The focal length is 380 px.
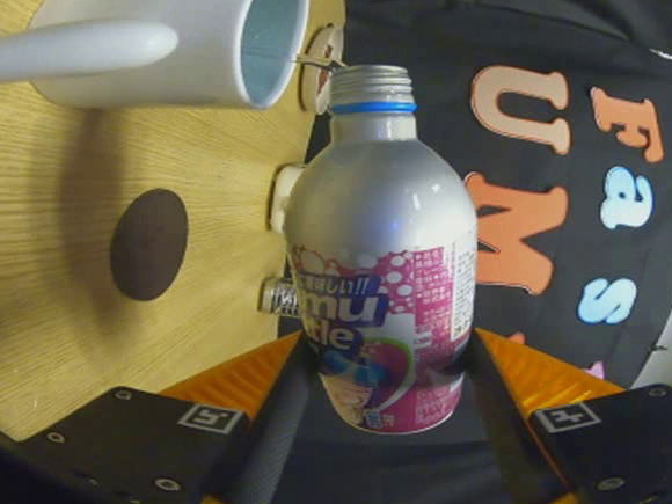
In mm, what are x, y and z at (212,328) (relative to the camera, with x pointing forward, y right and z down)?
(485, -166, 121)

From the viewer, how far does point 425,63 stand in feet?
2.453

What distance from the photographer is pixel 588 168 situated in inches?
29.53

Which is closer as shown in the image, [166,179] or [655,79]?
[166,179]

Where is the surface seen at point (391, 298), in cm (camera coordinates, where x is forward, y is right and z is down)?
(10.9, 1.6, 1.6)

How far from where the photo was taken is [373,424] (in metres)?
0.137

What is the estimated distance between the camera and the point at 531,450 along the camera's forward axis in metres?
0.071

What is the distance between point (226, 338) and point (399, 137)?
52.3 centimetres

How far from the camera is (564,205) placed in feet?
2.578

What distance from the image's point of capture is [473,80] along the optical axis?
2.438 feet

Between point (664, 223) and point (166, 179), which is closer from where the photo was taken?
point (166, 179)

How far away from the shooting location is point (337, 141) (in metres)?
0.111

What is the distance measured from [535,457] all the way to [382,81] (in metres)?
0.121

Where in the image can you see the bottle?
[388, 256]

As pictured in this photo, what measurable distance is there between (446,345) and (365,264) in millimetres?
47

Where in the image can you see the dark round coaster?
(150, 245)

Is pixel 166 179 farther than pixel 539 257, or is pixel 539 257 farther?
pixel 539 257

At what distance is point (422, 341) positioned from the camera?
117 mm

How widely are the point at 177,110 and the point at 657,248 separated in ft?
3.672

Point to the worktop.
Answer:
(0, 233)

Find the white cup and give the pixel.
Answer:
(174,36)
